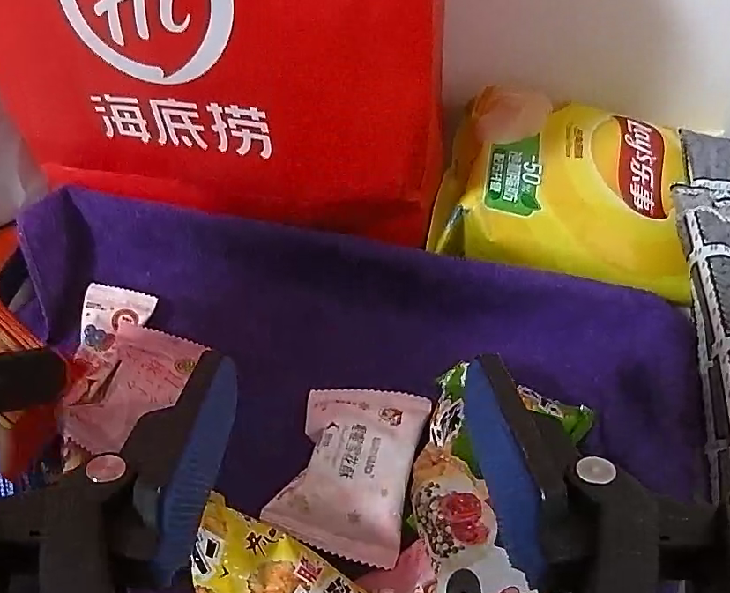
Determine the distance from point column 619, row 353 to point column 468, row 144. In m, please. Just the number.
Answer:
0.131
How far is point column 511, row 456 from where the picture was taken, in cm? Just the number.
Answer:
8.4
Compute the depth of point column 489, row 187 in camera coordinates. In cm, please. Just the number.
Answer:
25.2
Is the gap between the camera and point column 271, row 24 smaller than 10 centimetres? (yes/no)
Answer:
no
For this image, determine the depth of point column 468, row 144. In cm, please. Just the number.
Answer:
27.2
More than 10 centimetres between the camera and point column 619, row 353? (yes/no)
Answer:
yes
